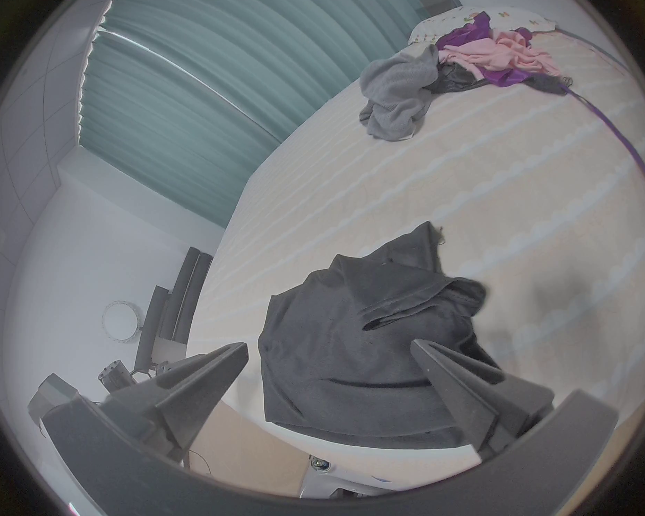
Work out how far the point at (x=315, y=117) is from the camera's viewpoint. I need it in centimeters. 88.9
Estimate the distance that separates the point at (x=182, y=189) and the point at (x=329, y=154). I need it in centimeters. 228.1
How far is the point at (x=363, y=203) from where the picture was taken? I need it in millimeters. 279
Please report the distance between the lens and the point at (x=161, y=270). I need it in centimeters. 189.7
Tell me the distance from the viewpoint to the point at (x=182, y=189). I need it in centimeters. 180.6
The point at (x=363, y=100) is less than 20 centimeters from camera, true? no
